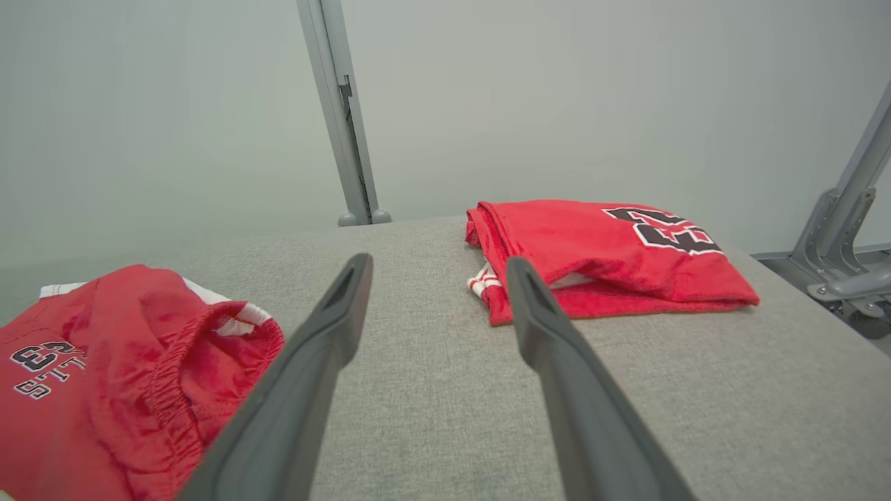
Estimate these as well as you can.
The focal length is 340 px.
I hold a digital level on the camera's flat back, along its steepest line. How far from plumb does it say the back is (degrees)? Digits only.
34

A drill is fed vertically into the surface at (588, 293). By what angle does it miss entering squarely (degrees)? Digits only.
20

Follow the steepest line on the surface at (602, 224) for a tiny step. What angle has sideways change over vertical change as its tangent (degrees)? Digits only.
85

